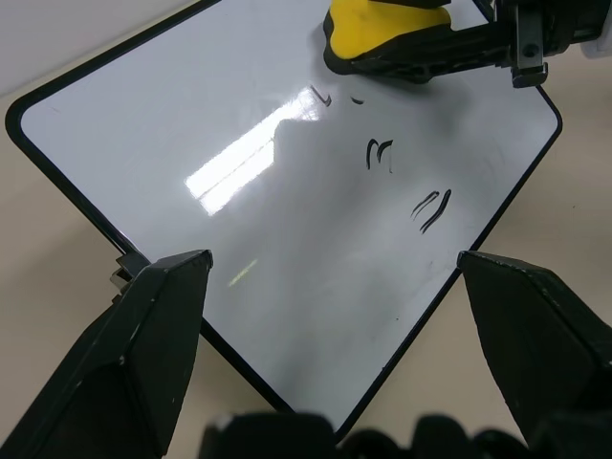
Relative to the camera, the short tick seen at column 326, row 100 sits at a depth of 188 millimeters.
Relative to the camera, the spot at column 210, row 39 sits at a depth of 171 millimeters.
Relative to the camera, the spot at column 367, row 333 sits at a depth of 174 millimeters.
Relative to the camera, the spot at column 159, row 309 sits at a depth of 69 millimeters.
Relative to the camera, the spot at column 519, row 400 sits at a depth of 75 millimeters.
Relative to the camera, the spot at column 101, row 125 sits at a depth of 142 millimeters.
